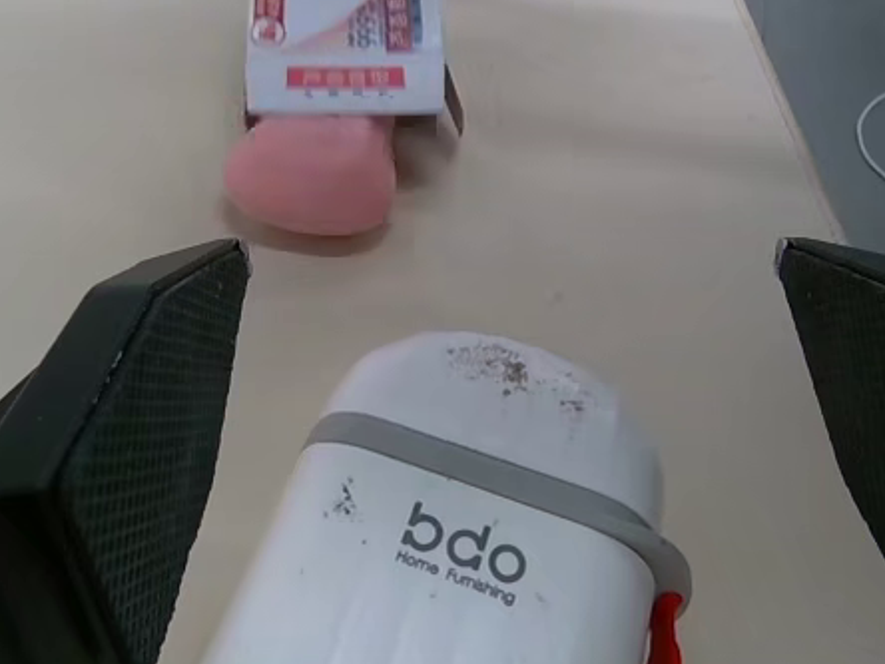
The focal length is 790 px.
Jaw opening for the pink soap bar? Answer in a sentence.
Measured across, the pink soap bar comes to 1.9 inches.
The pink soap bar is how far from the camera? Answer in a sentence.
Measured from the camera, the pink soap bar is 8.8 inches away.
